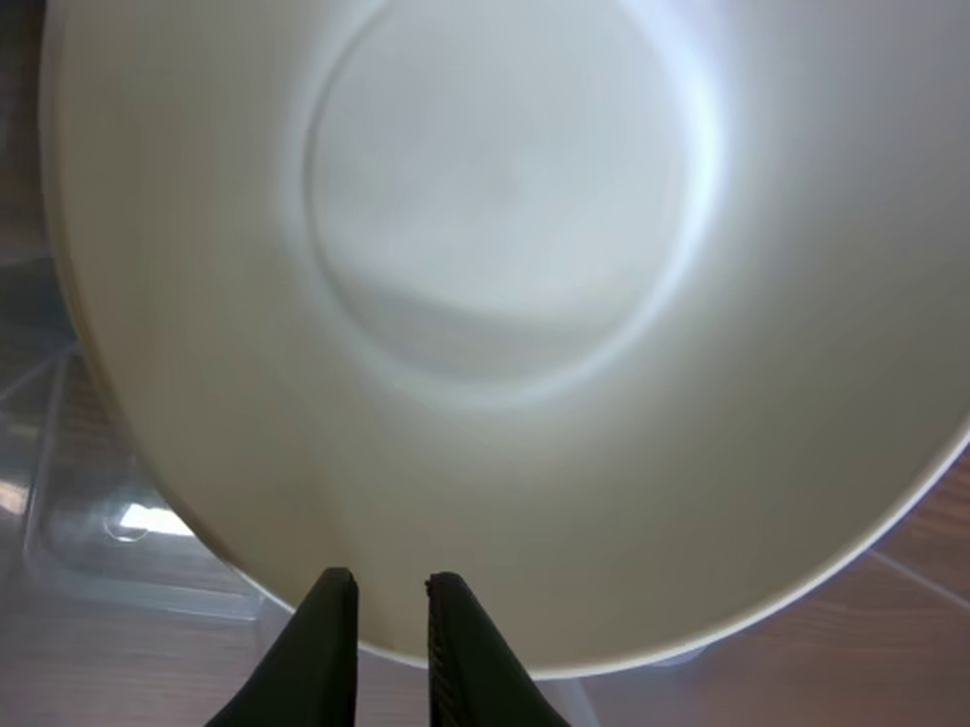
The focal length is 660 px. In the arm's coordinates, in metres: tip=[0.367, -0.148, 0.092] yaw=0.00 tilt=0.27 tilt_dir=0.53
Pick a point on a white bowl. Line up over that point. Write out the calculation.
White bowl: at (552, 273)
Going straight down, the gripper lands at: (332, 433)
Error right in the image ~ 0.061 m
Error up in the image ~ 0.032 m
Image right, in the arm's axes = (cos(yaw), sin(yaw)) = (cos(0.00), sin(0.00)) = (1.000, 0.000)
Image up, in the arm's axes = (-sin(yaw), cos(yaw)) = (0.000, 1.000)
Move = error right * image right + error up * image up = 0.061 * (1.000, 0.000) + 0.032 * (0.000, 1.000) = (0.061, 0.032) m
Goal = tip + move = (0.367, -0.148) + (0.061, 0.032) = (0.428, -0.116) m
Length of the move = sqrt(0.061**2 + 0.032**2) = 0.069 m
Lined up to begin with (within 0.02 m)? 0.069 >= 0.02, so no
